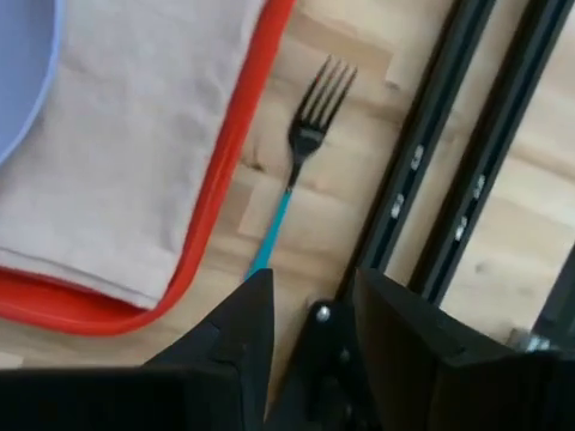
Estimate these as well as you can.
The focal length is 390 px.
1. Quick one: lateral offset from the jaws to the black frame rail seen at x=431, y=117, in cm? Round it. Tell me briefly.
Something like 10 centimetres to the right.
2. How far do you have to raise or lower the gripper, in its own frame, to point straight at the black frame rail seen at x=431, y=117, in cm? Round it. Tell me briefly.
Roughly 3 centimetres up.
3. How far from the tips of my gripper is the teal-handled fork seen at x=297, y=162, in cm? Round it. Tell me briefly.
About 17 centimetres straight-line.
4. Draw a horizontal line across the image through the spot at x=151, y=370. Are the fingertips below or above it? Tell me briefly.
The fingertips appear above the spot at x=151, y=370 in the image.
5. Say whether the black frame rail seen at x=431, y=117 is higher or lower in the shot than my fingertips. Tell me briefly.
The black frame rail seen at x=431, y=117 is higher in the shot.
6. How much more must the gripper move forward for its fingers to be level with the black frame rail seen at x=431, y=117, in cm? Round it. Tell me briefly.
17 centimetres from the fingertips.
